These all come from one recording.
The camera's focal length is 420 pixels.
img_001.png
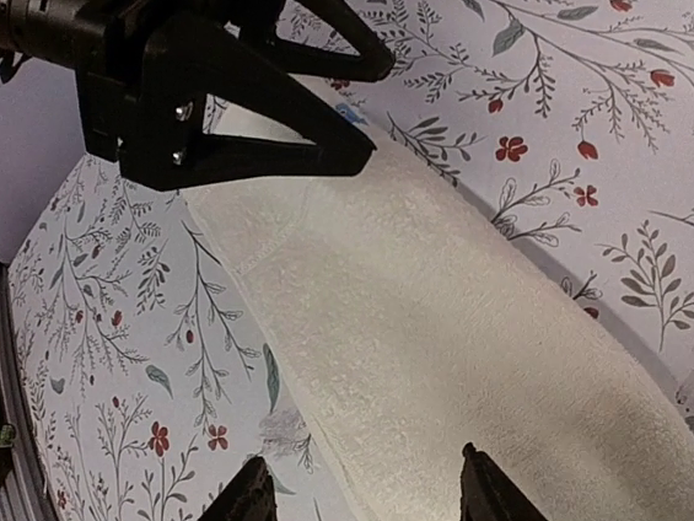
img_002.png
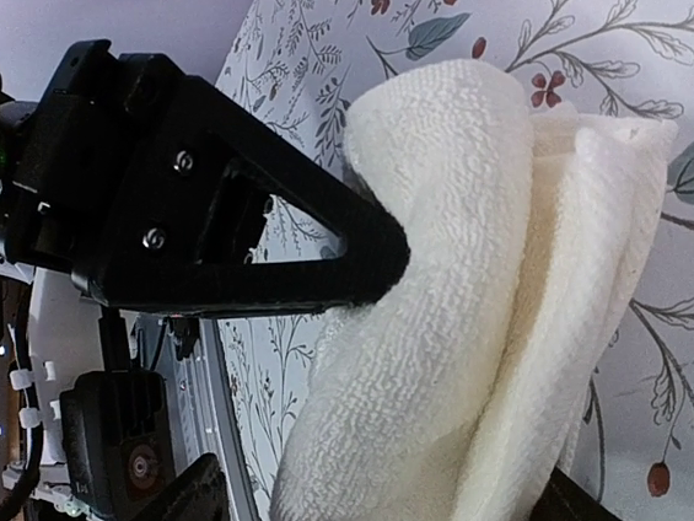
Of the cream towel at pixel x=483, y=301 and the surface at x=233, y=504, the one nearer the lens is the cream towel at pixel x=483, y=301.
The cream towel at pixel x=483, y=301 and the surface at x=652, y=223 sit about 0.042m from each other.
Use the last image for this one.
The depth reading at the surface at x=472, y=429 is 0.082m.
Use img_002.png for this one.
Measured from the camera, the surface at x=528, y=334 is 0.078m away.
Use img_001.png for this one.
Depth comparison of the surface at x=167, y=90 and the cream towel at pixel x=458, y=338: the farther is the cream towel at pixel x=458, y=338.
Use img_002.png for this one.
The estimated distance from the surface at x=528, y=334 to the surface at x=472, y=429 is 0.024m.
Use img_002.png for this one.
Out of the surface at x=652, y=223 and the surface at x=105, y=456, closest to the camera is the surface at x=652, y=223.
